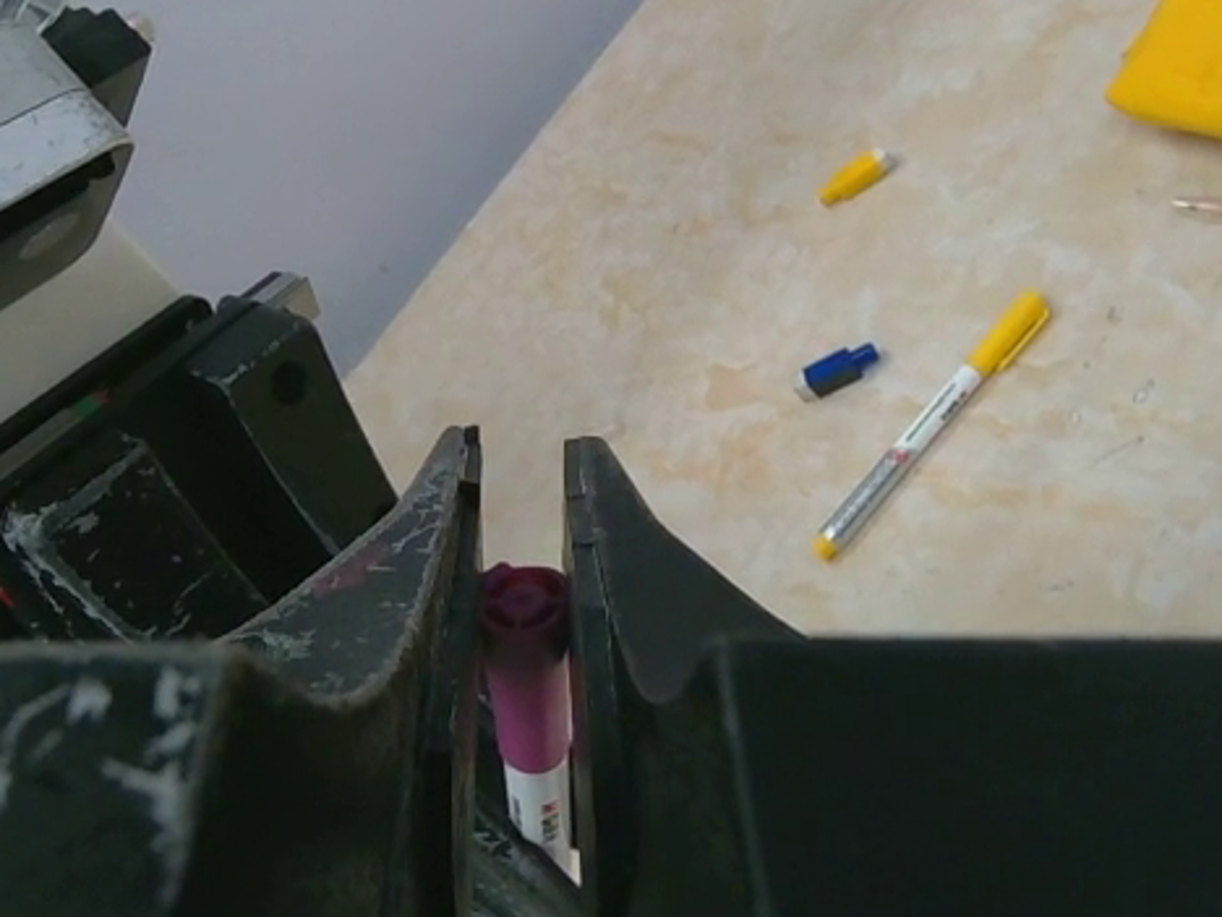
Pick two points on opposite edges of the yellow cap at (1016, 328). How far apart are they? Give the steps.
Real span ~ 4.0 cm
Edge pixels: (979, 370), (1044, 298)
Span in the image = sqrt((1044 - 979)**2 + (370 - 298)**2) = 97 px
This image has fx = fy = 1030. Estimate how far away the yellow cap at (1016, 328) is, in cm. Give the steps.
Distance = focal length * real span / span in the image = 1030 * 4.0 / 97 = 42.5 cm
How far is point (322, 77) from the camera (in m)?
0.749
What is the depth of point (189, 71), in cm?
70.0
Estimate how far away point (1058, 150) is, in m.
0.467
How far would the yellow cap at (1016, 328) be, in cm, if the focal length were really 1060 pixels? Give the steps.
Distance = focal length * real span / span in the image = 1060 * 4.0 / 97 = 43.7 cm
